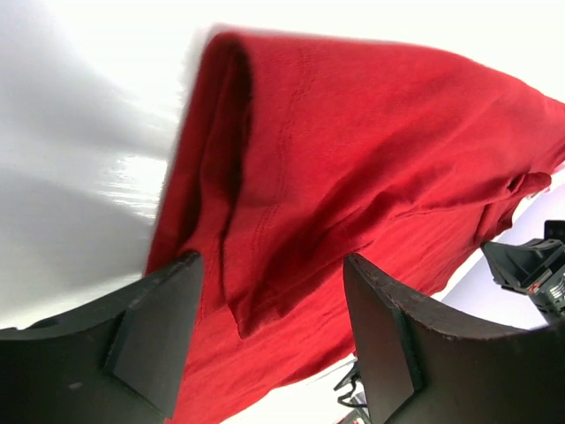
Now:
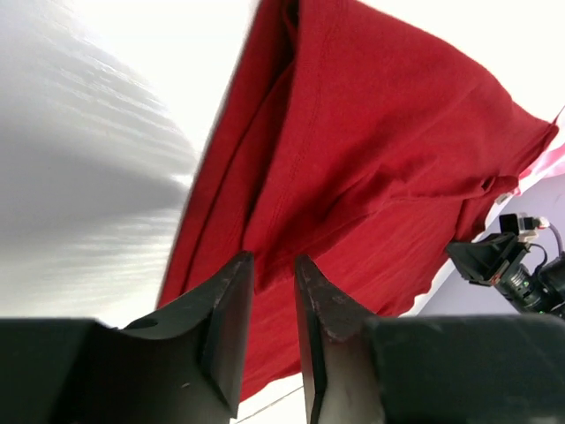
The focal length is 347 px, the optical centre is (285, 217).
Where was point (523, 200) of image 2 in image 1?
[556, 197]
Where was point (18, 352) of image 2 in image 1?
on the gripper
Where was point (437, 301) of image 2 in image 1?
[453, 300]
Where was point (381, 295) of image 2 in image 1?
hidden
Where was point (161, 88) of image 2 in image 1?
[83, 53]
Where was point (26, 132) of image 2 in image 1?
out of view
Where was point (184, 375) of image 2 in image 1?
on the gripper
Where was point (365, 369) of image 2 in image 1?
on the gripper
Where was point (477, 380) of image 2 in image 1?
on the gripper
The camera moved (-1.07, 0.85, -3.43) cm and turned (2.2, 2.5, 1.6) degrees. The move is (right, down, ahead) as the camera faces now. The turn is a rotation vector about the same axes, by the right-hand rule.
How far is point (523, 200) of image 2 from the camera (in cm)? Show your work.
Match in image 1: (556, 197)
Lens distortion: small
Corrected for the turn = (556, 197) rotated by (-2.2, -2.5, -1.6) degrees = (531, 204)
Parallax in x = 531 - 523 = 8 px, too small to triangulate
Depth ≈ 83.3 cm
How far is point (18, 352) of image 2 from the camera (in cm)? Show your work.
Match in image 1: it moves with the camera, so can't triangulate
Depth ≈ 3.3 cm
